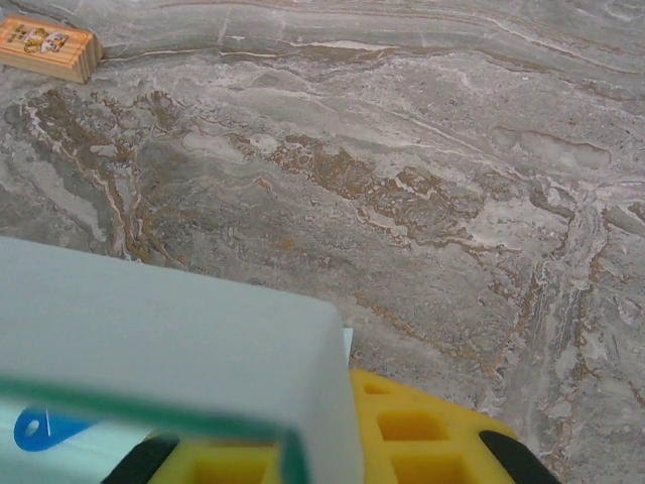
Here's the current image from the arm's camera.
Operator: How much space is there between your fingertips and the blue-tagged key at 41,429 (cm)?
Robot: 14.6 cm
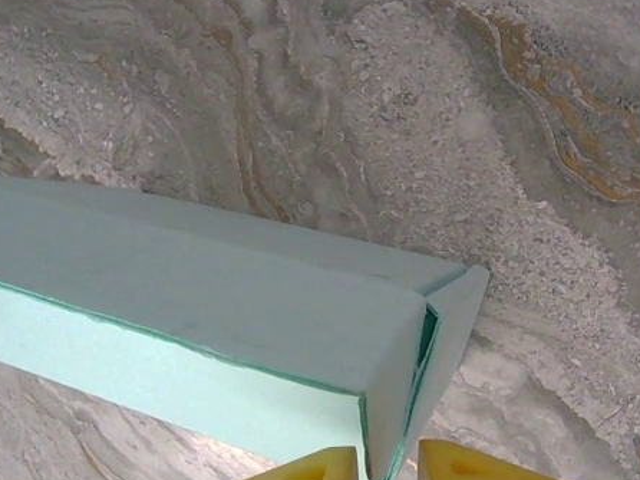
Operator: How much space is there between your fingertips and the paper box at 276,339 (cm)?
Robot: 3.0 cm
